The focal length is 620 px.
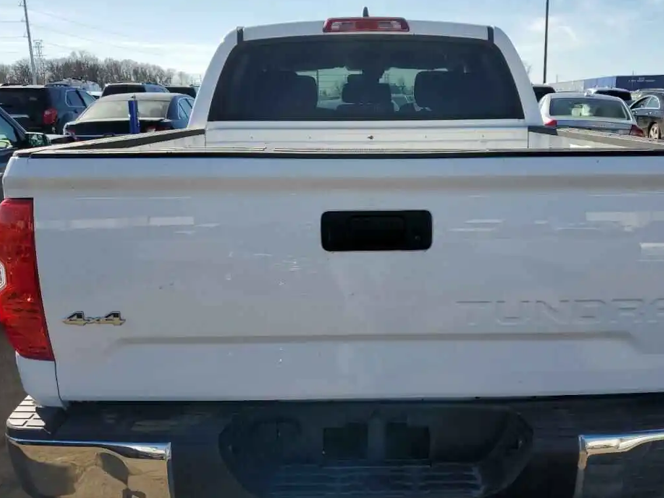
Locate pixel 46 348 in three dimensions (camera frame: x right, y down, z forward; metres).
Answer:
(-0.87, 0.30, 1.92)

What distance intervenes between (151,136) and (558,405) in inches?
87.1

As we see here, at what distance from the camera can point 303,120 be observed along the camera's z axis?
3.64 metres

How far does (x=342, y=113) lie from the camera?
3.73 metres

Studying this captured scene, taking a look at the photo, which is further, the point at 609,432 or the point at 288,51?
the point at 288,51

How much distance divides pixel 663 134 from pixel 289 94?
17.1 meters

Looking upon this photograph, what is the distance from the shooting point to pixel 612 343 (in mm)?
1849

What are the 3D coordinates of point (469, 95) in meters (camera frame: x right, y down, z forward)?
(0.83, -0.92, 3.67)

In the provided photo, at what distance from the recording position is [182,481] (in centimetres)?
187

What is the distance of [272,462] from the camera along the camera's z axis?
6.65ft

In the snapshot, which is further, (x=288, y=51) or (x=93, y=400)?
(x=288, y=51)

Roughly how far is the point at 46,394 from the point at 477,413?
4.44 ft

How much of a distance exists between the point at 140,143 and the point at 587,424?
2122mm

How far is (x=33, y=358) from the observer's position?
1.94m

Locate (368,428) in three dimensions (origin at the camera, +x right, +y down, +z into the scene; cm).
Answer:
(12, 57, 196)

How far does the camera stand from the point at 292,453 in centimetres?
203

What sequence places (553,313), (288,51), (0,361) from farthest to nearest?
(0,361)
(288,51)
(553,313)

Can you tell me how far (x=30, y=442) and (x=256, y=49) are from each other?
2.60 metres

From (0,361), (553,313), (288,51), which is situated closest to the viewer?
(553,313)

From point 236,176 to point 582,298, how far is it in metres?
1.07

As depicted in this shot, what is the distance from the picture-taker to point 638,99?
20.4 meters

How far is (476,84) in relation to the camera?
3.69m

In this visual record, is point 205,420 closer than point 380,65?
Yes
